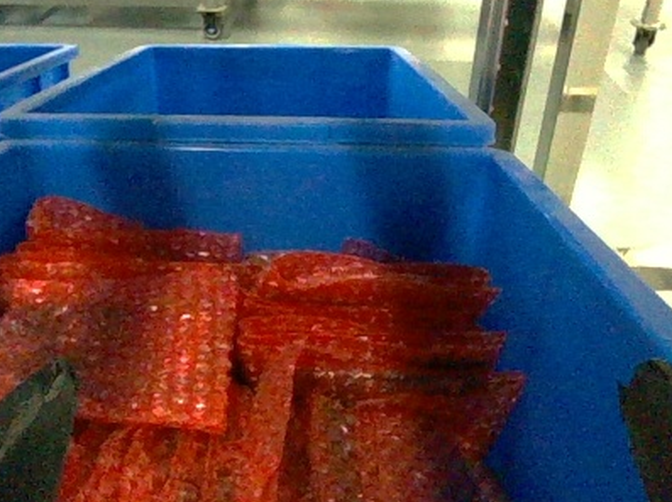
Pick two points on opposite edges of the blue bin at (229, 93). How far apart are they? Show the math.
Actual span: about 35.0 cm
Endpoints: (50, 90), (465, 97)
Apparent span = sqrt((465 - 50)^2 + (97 - 90)^2) = 415 px
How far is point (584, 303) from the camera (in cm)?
29.6
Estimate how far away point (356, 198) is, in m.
0.475
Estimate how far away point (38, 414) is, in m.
0.085
